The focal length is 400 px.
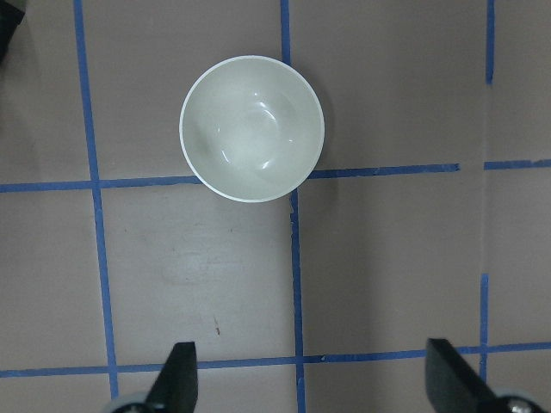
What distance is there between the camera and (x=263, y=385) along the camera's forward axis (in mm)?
520

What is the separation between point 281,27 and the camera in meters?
0.472

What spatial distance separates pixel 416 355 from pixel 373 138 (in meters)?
0.286

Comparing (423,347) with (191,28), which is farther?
(423,347)

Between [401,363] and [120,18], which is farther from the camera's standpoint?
[401,363]

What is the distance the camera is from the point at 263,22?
1.544 feet

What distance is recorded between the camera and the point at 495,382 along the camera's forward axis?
526 mm

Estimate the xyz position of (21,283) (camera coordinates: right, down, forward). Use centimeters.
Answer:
(-32.0, 9.4, 49.7)

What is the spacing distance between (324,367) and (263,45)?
41.1 centimetres

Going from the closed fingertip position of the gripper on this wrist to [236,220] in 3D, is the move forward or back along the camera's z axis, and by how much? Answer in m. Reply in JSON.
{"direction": "forward", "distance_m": 0.336}

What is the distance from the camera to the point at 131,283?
501 millimetres

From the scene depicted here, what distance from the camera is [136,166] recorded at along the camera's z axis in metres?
0.485

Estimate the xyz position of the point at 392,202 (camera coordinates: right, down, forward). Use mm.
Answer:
(142, -7, 496)

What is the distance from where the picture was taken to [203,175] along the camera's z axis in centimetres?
45.8

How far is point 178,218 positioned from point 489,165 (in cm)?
38.9

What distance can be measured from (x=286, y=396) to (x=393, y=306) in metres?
0.183

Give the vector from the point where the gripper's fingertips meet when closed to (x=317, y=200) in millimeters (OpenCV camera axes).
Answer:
(37, -66, 335)

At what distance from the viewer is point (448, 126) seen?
486 millimetres

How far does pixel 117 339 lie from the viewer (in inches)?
20.03

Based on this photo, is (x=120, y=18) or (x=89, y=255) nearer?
(x=120, y=18)

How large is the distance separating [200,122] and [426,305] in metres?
0.363

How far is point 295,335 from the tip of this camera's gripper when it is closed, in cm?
36.8

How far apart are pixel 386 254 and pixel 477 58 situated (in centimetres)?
26.0

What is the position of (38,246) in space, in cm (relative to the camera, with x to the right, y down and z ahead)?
(-29.6, 4.7, 49.2)

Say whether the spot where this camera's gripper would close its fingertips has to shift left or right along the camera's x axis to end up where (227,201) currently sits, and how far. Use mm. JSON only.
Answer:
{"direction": "left", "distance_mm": 74}
